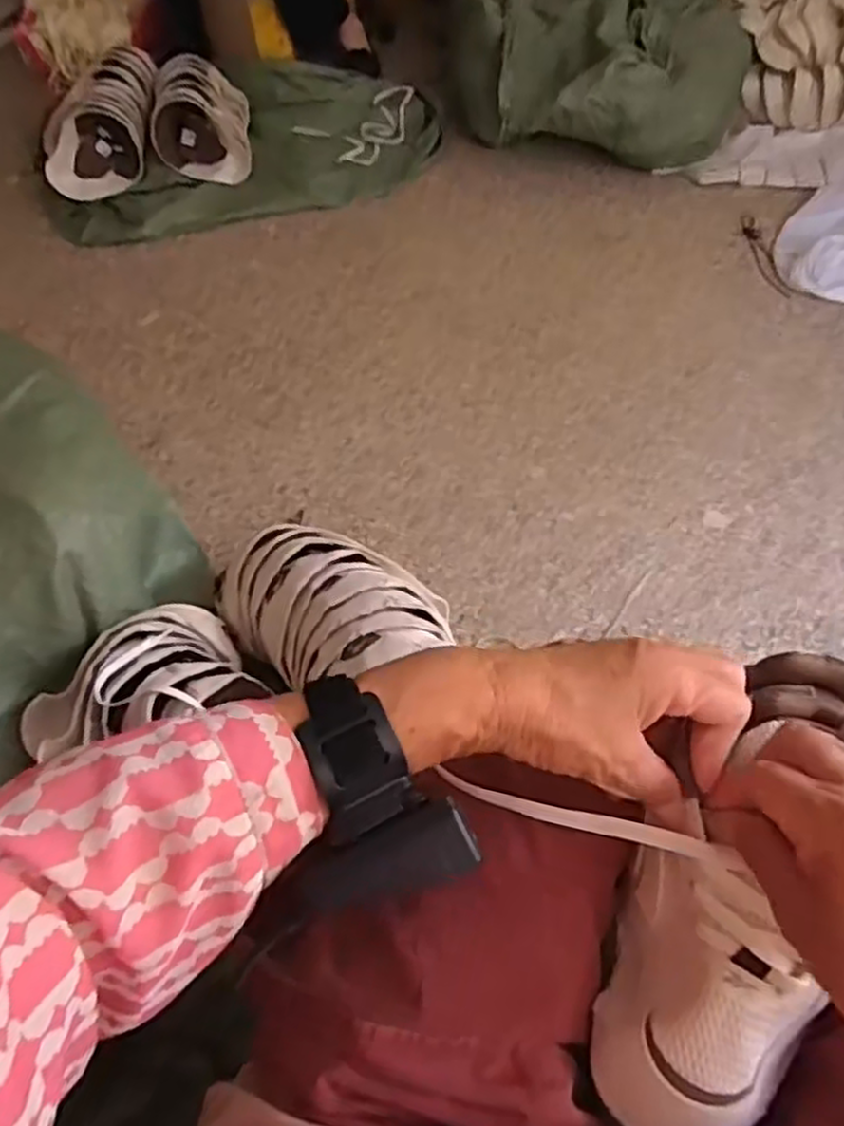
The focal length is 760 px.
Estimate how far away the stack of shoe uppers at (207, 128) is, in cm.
153.9
